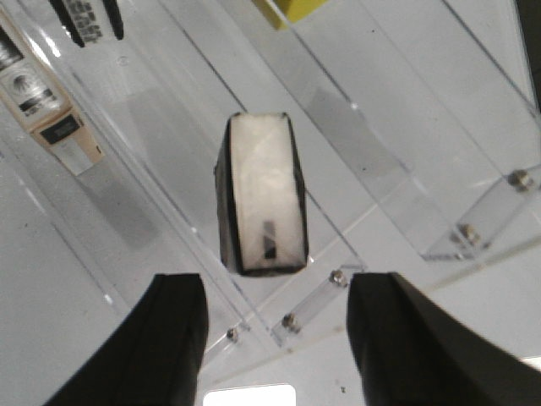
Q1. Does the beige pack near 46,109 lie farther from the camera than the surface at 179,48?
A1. No.

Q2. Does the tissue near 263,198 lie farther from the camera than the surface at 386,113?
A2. No.

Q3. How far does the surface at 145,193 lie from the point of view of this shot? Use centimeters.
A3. 28.0 centimeters.

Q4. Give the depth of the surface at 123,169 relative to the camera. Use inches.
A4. 11.0 inches.

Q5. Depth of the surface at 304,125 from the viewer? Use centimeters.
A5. 31.7 centimeters.

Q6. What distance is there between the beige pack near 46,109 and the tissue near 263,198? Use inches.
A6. 4.7 inches.

